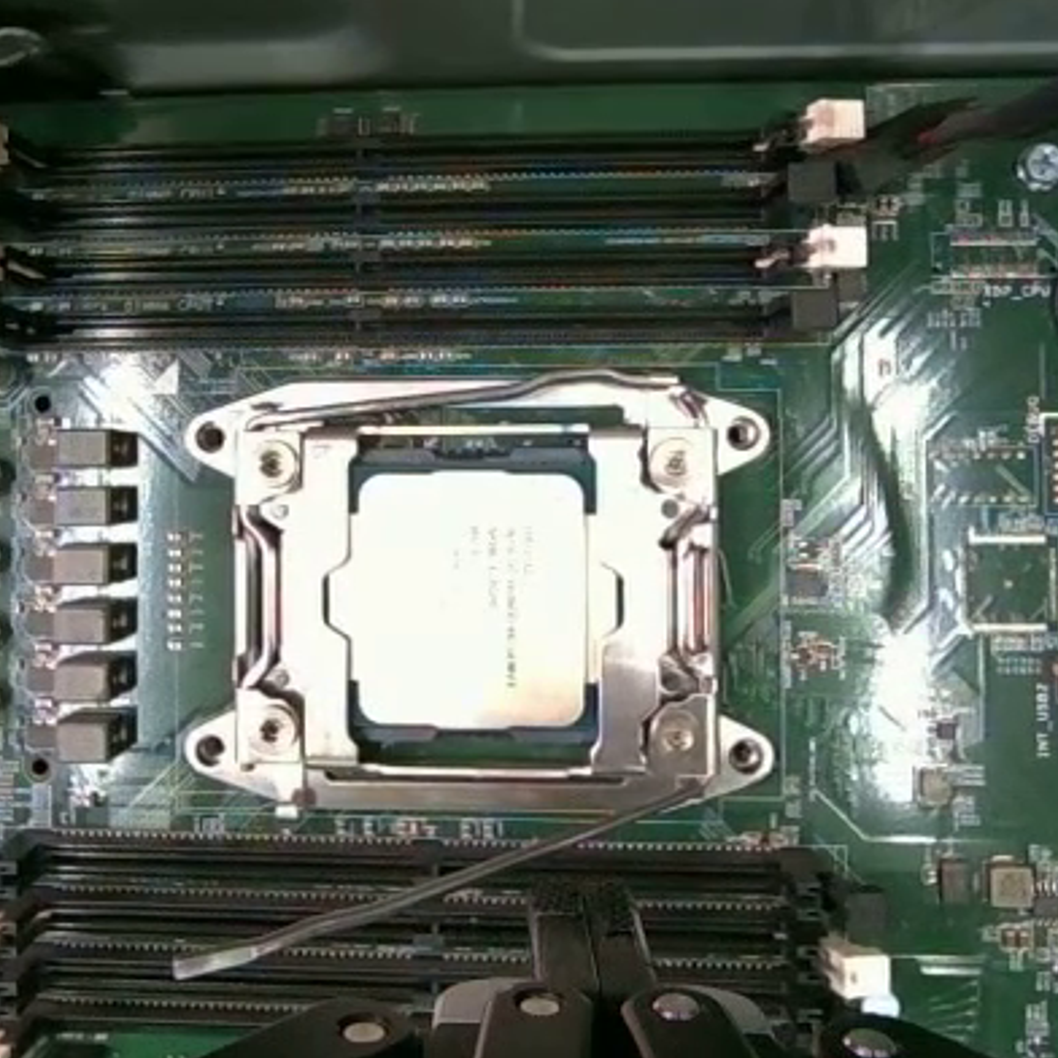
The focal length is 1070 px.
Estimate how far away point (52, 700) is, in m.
0.19
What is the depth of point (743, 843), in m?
0.18
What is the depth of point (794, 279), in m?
0.18
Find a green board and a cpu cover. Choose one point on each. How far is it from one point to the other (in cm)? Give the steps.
Green board: at (924, 449), depth ≈ 18.8 cm
Cpu cover: at (287, 578), depth ≈ 18.1 cm
Difference in the image plane ≈ 11.3 cm
Depth difference = 18.8 − 18.1 = 0.7 cm
Distance = √(difference in the image plane² + depth difference²) = √(11.3² + 0.7²) = 11.3 cm
